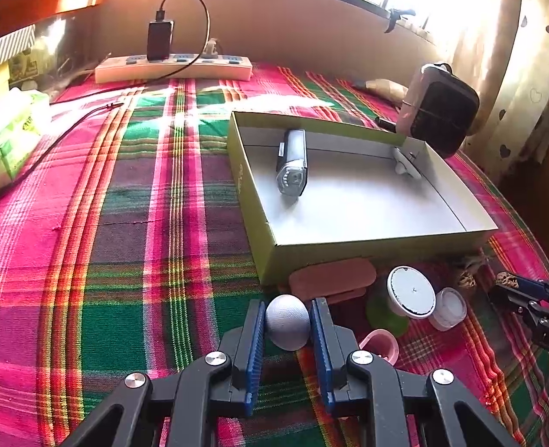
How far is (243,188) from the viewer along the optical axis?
173mm

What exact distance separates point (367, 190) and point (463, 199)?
0.121 metres

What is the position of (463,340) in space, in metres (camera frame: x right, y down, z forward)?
(0.140, 0.085, 0.147)

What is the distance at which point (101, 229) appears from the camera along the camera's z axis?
0.148 meters

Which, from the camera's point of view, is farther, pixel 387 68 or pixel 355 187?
pixel 387 68

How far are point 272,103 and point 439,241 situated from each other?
0.265 m

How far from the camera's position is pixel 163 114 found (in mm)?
259

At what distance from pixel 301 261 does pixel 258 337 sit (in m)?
0.054

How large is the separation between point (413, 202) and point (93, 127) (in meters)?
0.341

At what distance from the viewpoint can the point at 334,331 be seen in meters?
0.089

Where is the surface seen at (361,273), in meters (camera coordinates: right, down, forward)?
(0.048, 0.027, 0.140)

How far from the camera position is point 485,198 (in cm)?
32.7

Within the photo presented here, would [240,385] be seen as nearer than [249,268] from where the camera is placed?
Yes

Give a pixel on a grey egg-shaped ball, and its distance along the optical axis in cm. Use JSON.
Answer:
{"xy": [287, 328], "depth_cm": 10.7}

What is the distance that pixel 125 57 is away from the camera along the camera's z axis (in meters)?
0.336

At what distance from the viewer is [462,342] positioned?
14.6 cm

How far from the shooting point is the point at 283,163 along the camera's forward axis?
0.636ft

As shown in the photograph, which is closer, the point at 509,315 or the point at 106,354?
the point at 106,354
